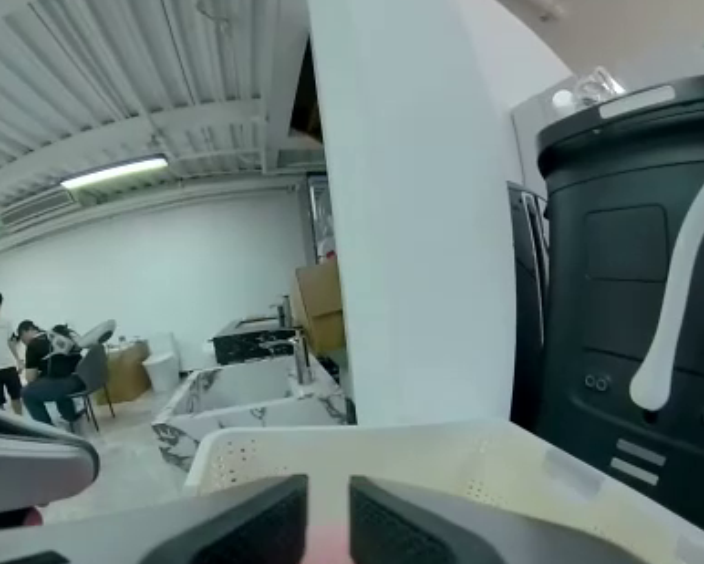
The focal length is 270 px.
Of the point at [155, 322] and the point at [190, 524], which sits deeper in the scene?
the point at [155, 322]
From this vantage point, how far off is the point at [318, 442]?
approx. 24.8 cm
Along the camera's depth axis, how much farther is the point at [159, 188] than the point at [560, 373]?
approx. 289.9 cm
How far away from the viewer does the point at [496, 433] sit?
approx. 29.8 cm
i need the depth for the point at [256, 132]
approx. 293.3 cm
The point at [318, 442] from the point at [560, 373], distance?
approx. 54.5 cm
